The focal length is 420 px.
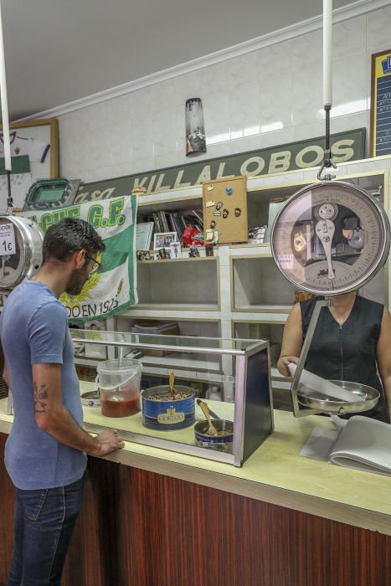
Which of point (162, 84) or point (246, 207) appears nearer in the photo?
point (246, 207)

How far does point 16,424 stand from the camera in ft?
4.50

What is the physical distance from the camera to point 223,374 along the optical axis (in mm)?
1577

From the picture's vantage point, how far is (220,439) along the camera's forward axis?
1321 millimetres

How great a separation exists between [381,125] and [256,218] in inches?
41.1

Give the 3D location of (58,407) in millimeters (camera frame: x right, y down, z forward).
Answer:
(-409, 340, 1256)

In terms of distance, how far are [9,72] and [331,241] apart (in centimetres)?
350

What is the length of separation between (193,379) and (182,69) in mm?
2953

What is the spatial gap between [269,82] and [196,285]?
1711mm

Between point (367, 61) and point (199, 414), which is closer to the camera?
point (199, 414)

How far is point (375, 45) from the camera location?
2848 mm

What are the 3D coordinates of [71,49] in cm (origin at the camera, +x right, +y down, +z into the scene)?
(-94, -185, 321)

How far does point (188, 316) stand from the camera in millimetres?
3227

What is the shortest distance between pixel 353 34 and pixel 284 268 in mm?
2508

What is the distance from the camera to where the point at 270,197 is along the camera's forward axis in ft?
10.4

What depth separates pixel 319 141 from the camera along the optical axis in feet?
9.95

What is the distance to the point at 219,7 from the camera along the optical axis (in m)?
2.77

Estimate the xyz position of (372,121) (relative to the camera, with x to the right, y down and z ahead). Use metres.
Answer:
(1.18, -1.14, 2.82)

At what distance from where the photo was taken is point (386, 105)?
2.76m

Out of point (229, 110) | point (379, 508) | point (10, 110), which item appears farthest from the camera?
point (10, 110)

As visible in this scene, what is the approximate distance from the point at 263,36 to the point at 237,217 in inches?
55.9

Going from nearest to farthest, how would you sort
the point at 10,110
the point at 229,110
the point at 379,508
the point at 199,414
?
the point at 379,508, the point at 199,414, the point at 229,110, the point at 10,110
